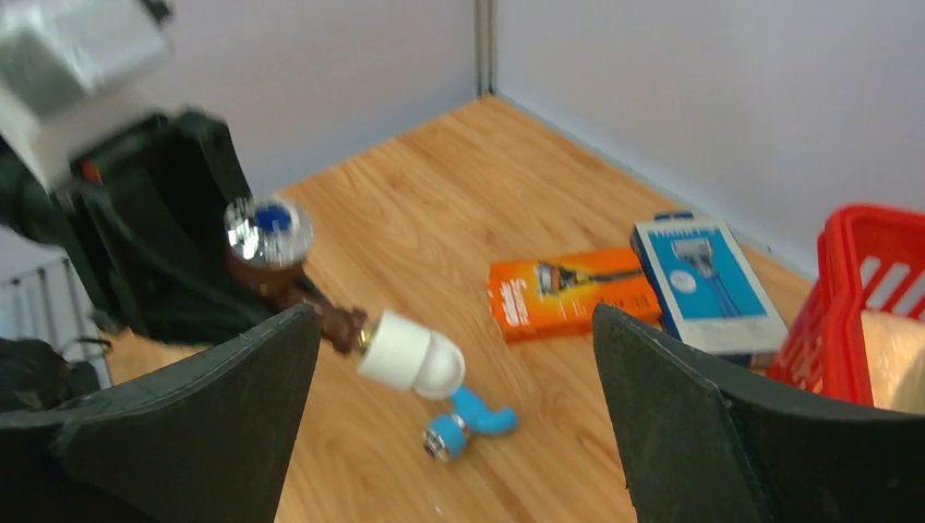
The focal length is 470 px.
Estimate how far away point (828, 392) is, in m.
0.221
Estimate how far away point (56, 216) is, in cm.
18.9
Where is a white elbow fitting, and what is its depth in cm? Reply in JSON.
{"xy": [412, 360], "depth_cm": 24.9}
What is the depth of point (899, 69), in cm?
42.4
